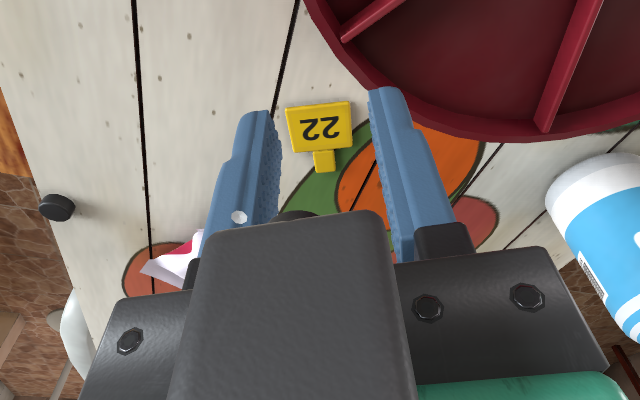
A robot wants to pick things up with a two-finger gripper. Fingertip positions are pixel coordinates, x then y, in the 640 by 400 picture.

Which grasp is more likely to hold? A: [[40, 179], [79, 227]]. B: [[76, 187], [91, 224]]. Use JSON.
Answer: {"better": "A", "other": "slips"}

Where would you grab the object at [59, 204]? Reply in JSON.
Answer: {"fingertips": [[27, 191], [87, 217]]}

